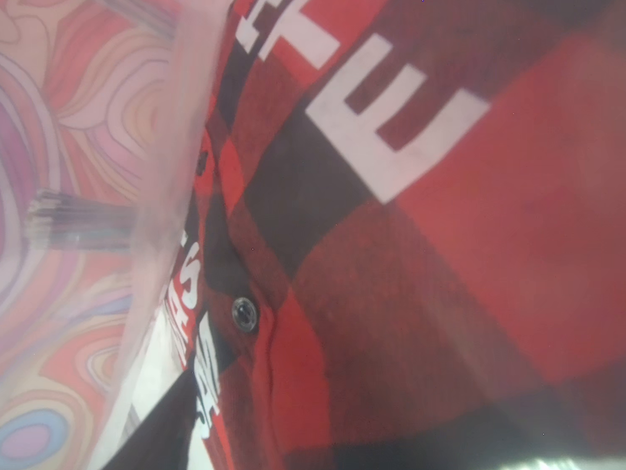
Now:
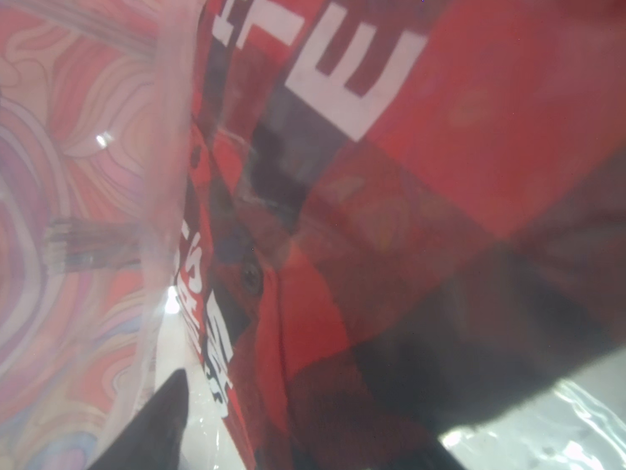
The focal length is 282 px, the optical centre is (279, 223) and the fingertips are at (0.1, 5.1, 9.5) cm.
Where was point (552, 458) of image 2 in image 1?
out of view
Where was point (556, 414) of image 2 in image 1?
out of view
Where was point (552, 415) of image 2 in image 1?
out of view
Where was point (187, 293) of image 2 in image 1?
[179, 306]
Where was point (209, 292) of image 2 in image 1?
[203, 312]
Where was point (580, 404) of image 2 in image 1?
out of view
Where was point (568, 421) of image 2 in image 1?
out of view
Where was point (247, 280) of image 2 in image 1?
[239, 315]
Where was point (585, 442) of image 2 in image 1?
out of view
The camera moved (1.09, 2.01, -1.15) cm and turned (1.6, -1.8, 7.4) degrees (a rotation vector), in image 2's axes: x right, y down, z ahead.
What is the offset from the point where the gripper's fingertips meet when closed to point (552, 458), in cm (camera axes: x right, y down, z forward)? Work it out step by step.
Same point in image 1: out of view, so can't triangulate
Estimated depth ~ 12.2 cm
Right of the camera ~ 11.8 cm
Down from the camera ~ 9.5 cm
Offset = (right, down, depth) - fingertips = (11.8, 9.5, 12.2) - (0.1, 5.1, 9.5) = (11.7, 4.4, 2.7) cm
Would the fingertips close on that exact spot? no
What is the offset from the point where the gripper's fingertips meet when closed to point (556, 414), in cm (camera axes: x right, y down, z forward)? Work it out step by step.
Same point in image 1: out of view, so can't triangulate
Estimated depth ~ 12.2 cm
Right of the camera ~ 12.0 cm
Down from the camera ~ 7.7 cm
Offset = (right, down, depth) - fingertips = (12.0, 7.7, 12.2) - (0.1, 5.1, 9.5) = (11.9, 2.6, 2.7) cm
Would the fingertips close on that exact spot? no
